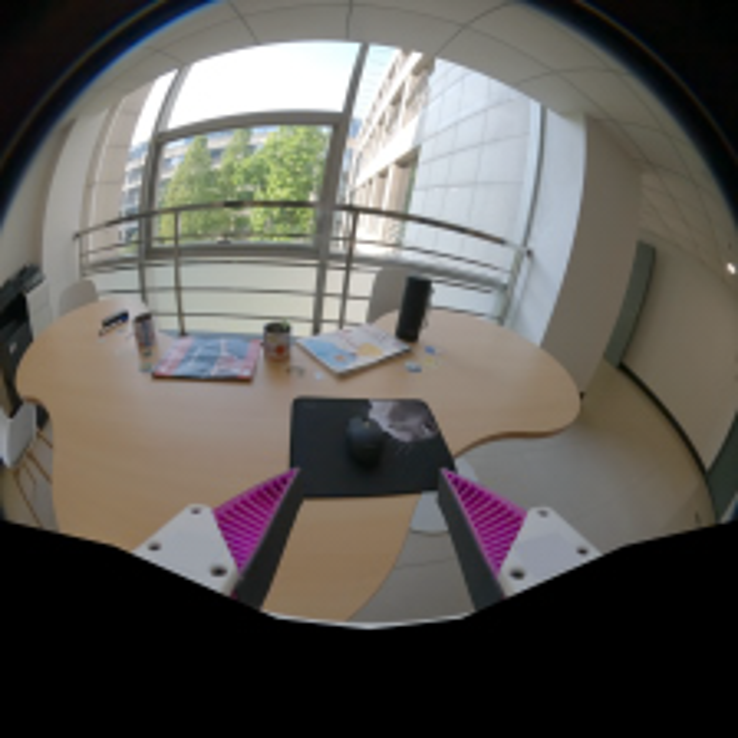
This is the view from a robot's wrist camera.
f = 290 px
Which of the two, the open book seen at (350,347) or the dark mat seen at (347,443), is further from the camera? open book
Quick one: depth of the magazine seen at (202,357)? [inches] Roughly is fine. 26
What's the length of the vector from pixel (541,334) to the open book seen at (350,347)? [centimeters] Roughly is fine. 167
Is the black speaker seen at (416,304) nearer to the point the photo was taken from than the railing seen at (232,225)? Yes
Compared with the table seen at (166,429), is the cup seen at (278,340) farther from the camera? Yes
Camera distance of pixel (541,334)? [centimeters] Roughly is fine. 182
